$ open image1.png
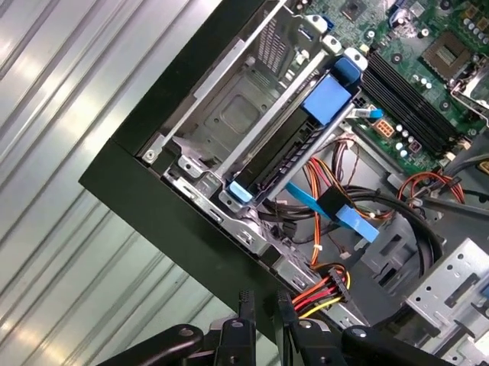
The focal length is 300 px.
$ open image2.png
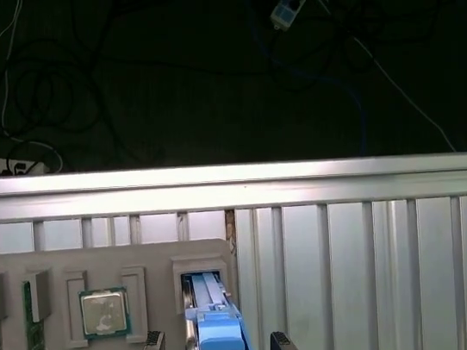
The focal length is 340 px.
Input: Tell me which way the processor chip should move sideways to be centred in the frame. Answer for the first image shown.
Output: Left.
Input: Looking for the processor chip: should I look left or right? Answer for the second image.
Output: Left.
